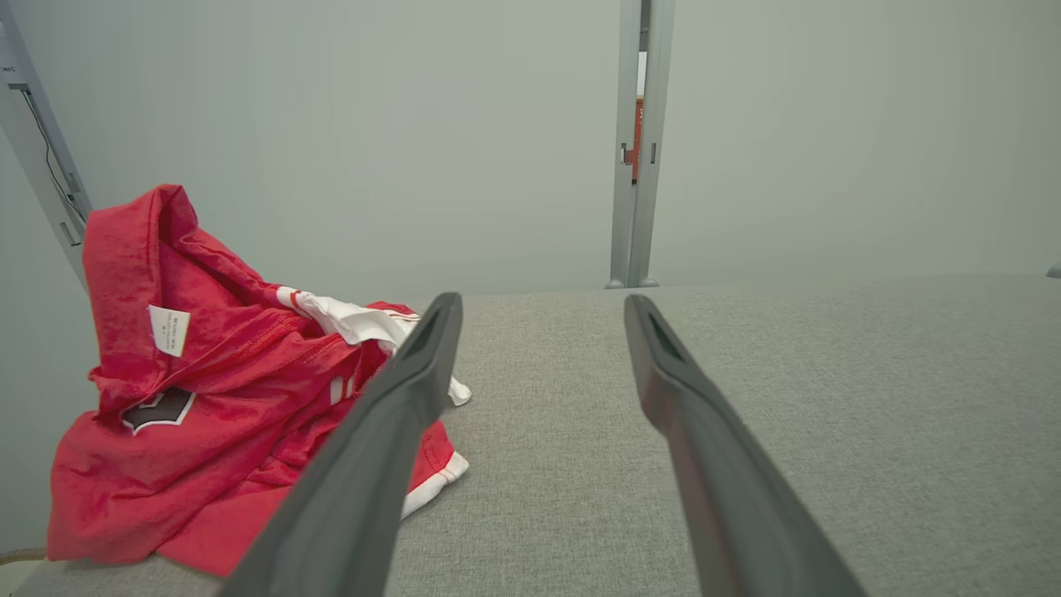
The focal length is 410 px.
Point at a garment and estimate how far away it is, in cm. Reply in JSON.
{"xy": [208, 414], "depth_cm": 24.1}
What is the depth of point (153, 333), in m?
0.232
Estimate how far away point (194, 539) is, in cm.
21.2
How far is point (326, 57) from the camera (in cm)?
62.4
